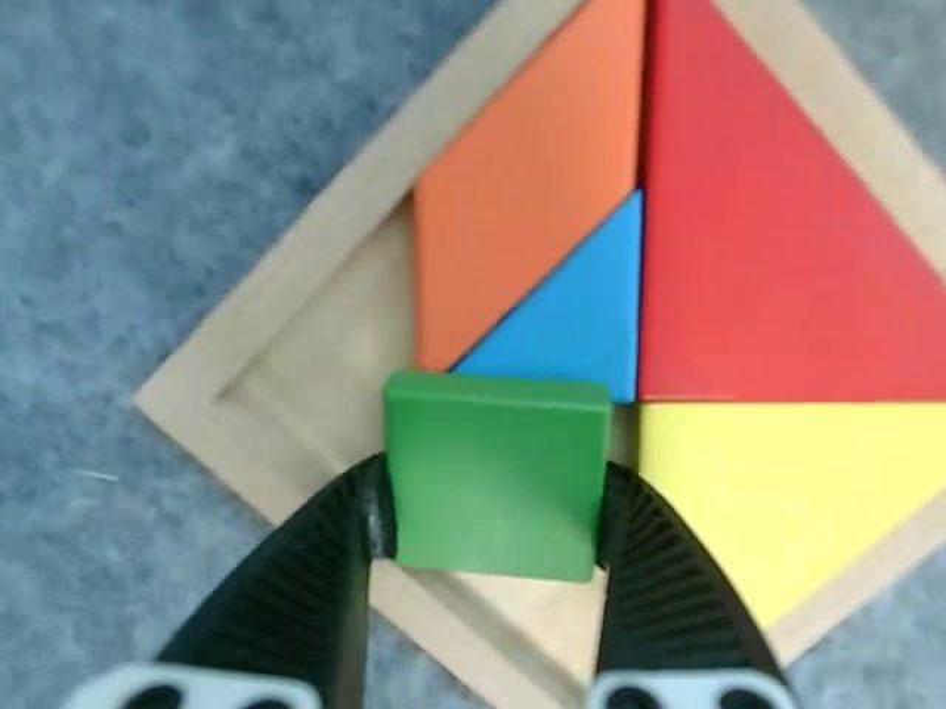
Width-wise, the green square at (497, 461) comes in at 0.03 m.
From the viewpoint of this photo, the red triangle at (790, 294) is 0.11 m away.
